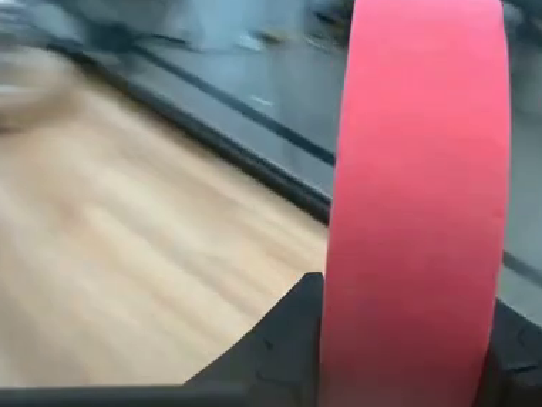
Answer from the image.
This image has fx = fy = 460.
Q1. Judging by depth only, is the point at (280,194) nearer to the viewer than the point at (161,345)?
A1. No.

Q2. Need depth of the point at (70,90) from the camera.
A2. 58.0 cm.

Q3. What depth does the camera see the point at (501,392) at?
A3. 6.0 cm.

Q4. Give me the range from the camera to the point at (283,37).
A4. 275.4 cm.

Q5. What distance separates the point at (70,90) from the point at (280,194)?
A5. 28.7 cm.

Q6. Let me check the distance from the point at (444,318) to the point at (283,37).
A6. 286.6 cm.

Q7. Distance of the point at (444,318) from the lens?
A7. 6.6 cm.

Q8. Give me the range from the camera to the point at (480,328).
A8. 6.5 cm.

